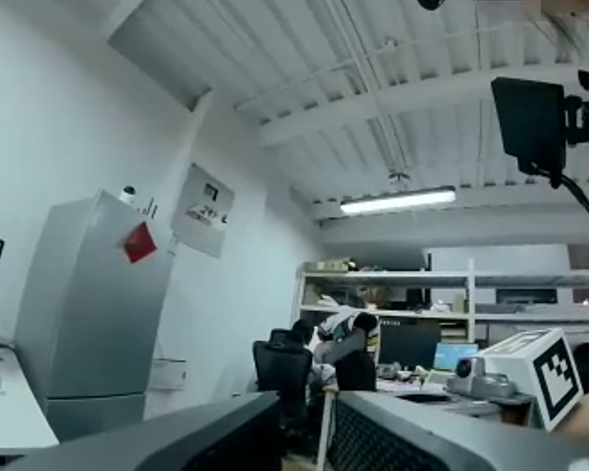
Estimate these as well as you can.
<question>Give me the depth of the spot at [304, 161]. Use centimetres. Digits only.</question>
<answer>311.7</answer>
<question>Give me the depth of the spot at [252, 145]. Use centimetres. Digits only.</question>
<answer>256.4</answer>
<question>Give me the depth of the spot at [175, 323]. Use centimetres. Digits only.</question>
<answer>168.7</answer>
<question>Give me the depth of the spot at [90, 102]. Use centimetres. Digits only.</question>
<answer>146.6</answer>
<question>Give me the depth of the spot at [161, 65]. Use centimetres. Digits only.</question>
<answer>195.1</answer>
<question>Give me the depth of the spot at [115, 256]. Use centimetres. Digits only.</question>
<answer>105.2</answer>
